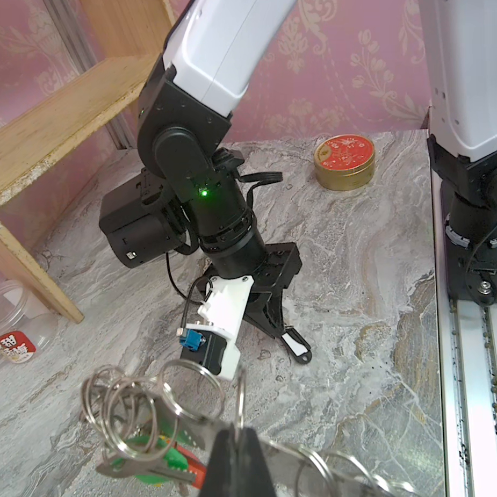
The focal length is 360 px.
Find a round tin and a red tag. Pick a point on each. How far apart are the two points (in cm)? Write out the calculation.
Round tin: at (344, 155), depth ≈ 60.0 cm
Red tag: at (14, 345), depth ≈ 50.2 cm
Offset across the image ≈ 55.5 cm
Depth offset = 60.0 − 50.2 = 9.8 cm
Straight-line distance = √(offset across the image² + depth offset²) = √(55.5² + 9.8²) = 56.4 cm
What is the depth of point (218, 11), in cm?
23.8
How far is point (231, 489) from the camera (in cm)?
7.2
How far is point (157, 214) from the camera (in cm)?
31.8
